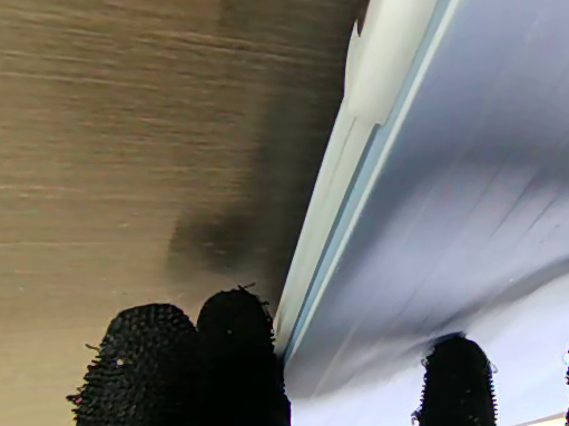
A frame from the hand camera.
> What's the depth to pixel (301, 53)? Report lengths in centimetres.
Roughly 10 cm from the viewpoint.
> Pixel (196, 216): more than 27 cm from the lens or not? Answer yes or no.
No.
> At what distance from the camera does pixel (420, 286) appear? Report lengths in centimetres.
Maybe 12 cm.
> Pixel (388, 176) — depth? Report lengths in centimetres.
Roughly 9 cm.
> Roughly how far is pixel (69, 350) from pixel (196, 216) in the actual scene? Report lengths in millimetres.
73 mm or so.
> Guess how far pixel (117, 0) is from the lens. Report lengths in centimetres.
I'd estimate 9 cm.
